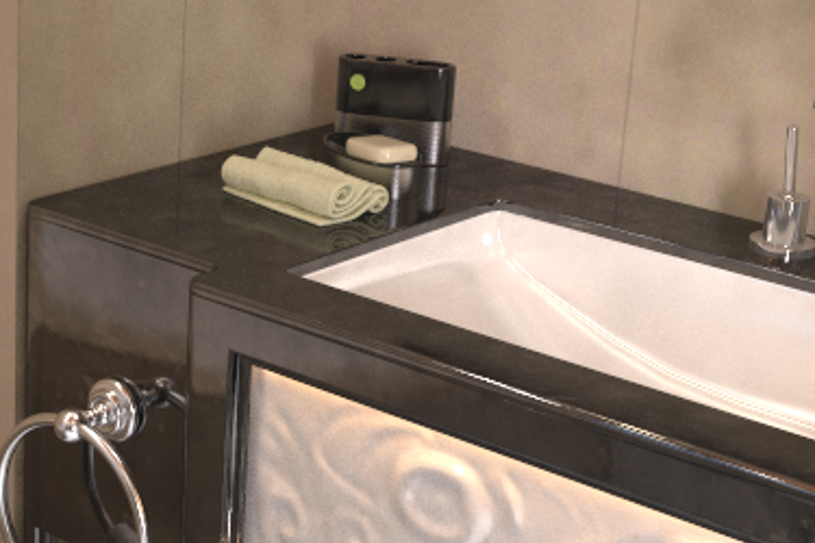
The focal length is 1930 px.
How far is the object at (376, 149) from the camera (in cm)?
190.2
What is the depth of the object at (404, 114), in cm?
200.5
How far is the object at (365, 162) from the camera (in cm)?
192.5
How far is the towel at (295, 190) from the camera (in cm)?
185.0
